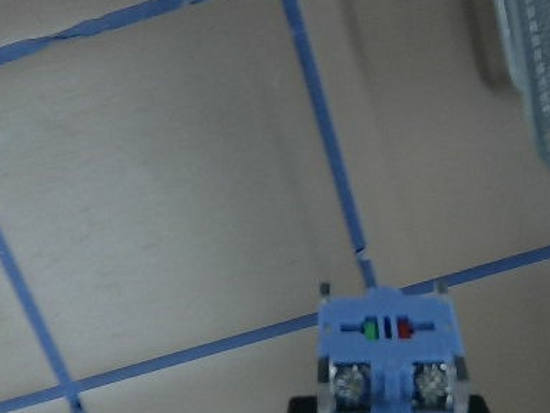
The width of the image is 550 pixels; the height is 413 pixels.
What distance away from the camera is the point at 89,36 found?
0.43 metres

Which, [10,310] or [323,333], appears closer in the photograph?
[323,333]

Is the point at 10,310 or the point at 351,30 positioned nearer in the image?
the point at 351,30

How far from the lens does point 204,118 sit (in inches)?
17.47

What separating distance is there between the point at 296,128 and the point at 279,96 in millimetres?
24

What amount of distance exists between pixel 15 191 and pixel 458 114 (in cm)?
30.2

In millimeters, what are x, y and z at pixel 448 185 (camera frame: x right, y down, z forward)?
(120, -14, 453)

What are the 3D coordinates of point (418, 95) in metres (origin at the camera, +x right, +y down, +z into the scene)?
(0.094, -0.073, 0.432)

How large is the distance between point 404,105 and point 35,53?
0.24 m

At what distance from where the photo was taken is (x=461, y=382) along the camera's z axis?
131 millimetres

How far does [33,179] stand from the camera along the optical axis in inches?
18.25

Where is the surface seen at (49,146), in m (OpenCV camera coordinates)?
(-0.148, -0.039, 0.455)

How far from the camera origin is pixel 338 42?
0.42 metres

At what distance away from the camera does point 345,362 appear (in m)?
0.14

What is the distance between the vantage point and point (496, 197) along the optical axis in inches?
17.90

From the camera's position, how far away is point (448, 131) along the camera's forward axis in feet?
1.44

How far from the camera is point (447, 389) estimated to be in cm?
13.1

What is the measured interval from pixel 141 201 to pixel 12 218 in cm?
8.9

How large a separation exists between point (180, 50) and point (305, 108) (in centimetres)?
8.7

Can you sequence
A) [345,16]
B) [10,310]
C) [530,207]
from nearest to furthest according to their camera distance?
[345,16]
[530,207]
[10,310]

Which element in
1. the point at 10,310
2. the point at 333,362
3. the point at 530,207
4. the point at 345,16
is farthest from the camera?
the point at 10,310

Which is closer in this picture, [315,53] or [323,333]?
[323,333]

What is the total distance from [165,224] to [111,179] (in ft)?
0.15
